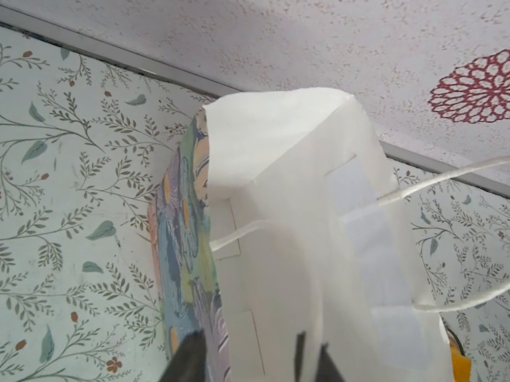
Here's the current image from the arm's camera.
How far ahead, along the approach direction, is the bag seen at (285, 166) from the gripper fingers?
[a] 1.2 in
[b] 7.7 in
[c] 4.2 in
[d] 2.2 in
b
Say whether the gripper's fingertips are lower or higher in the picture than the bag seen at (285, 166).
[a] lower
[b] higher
a
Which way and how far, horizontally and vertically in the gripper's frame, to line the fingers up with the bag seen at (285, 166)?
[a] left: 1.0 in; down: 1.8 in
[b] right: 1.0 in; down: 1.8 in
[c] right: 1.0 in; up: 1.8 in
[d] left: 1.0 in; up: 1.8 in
b
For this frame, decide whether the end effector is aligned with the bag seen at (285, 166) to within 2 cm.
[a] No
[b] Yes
a
